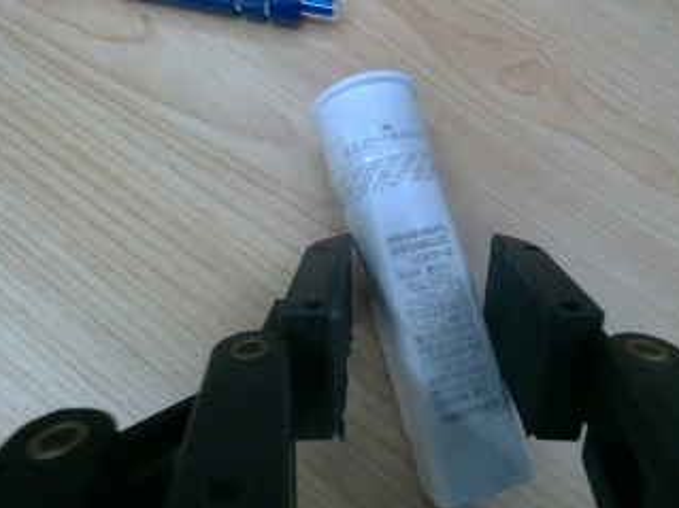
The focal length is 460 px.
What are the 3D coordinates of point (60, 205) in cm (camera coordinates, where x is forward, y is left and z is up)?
(11.6, 6.7, 1.2)

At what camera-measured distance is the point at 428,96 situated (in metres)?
0.129

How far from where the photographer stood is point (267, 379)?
0.210 ft

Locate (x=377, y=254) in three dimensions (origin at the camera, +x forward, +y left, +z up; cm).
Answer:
(8.6, -0.7, 0.0)

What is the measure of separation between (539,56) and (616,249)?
6.2cm

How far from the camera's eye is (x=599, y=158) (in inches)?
4.96

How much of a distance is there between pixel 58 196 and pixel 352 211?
0.246 feet

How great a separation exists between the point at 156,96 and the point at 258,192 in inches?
1.50

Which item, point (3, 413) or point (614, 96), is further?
point (614, 96)

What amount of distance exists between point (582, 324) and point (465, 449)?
0.099 ft

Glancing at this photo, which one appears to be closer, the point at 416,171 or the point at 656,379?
the point at 656,379

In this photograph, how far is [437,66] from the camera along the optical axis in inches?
5.17

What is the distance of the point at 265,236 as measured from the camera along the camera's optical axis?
116 millimetres

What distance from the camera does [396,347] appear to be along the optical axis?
3.30 inches

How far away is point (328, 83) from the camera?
0.420ft

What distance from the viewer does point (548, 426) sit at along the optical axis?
0.239 ft

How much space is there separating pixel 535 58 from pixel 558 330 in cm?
10.0

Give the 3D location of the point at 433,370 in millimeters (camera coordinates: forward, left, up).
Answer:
(80, -17, -21)

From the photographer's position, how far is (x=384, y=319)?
86 mm

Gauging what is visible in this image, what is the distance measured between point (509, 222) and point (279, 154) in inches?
2.48

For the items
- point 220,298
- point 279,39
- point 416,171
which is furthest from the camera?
point 279,39

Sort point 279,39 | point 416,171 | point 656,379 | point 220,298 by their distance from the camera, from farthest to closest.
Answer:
1. point 279,39
2. point 220,298
3. point 416,171
4. point 656,379
